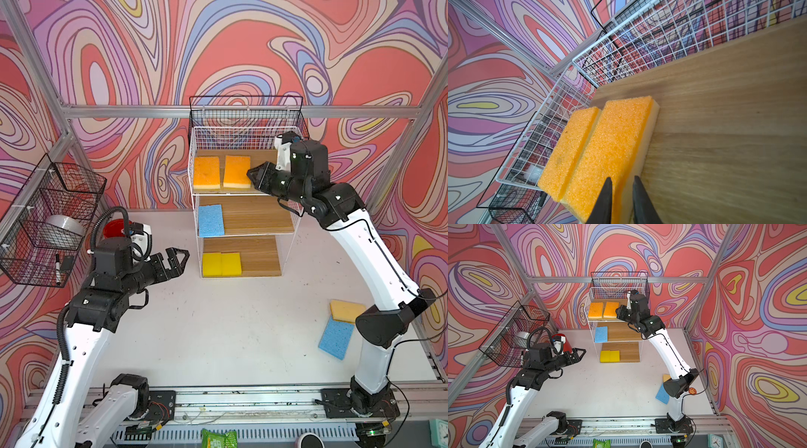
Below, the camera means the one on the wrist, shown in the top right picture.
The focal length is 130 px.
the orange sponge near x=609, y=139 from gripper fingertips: 4 cm
